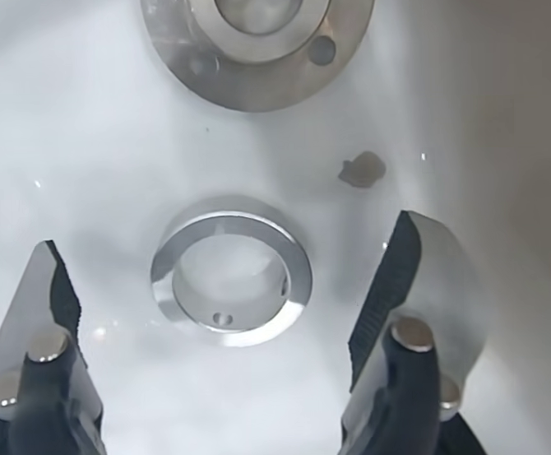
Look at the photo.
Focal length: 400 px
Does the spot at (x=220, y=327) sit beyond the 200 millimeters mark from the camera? No
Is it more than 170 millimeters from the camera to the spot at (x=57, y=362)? No
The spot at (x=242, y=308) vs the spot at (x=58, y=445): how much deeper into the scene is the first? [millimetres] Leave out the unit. 83
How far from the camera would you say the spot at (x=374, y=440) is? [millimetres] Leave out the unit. 68
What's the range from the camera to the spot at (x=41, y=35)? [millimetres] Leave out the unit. 97
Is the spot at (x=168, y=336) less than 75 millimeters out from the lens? No
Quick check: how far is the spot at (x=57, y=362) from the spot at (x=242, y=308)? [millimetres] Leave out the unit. 78
